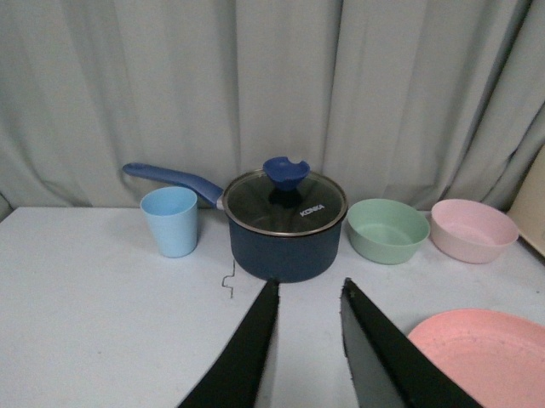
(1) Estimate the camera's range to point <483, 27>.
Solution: 407 mm
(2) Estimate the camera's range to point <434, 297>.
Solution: 440 mm
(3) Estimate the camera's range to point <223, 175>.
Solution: 533 mm
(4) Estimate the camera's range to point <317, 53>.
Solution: 415 mm
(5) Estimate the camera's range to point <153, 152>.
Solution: 504 mm
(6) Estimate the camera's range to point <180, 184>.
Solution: 499 mm
